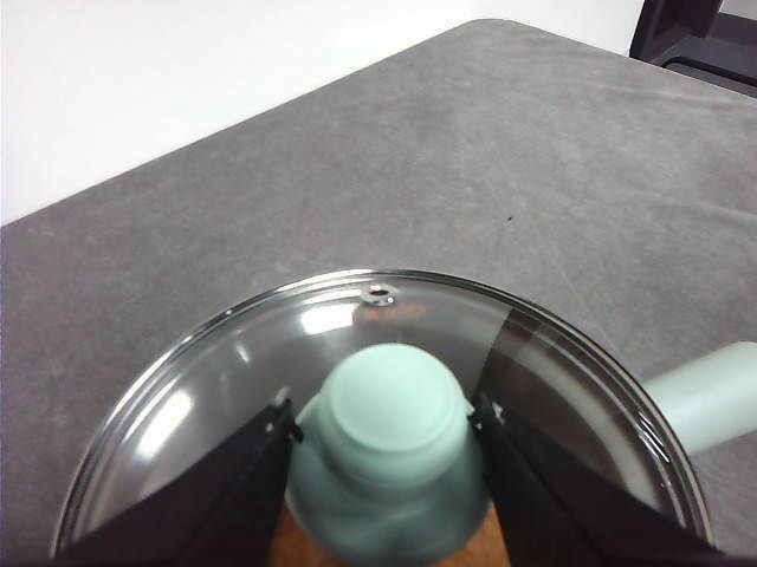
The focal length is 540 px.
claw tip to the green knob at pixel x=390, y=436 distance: 2 centimeters
